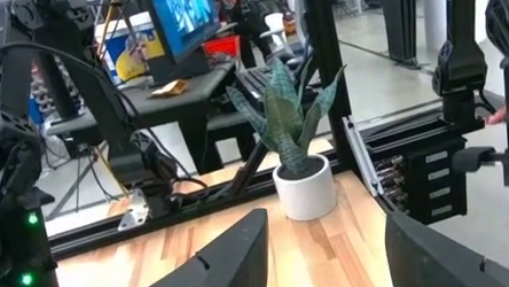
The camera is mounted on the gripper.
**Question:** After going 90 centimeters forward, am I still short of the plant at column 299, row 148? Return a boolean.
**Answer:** false

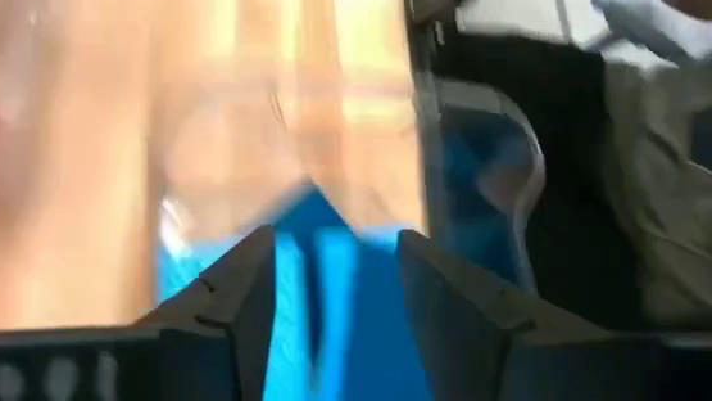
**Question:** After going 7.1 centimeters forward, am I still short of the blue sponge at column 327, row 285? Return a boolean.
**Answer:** true

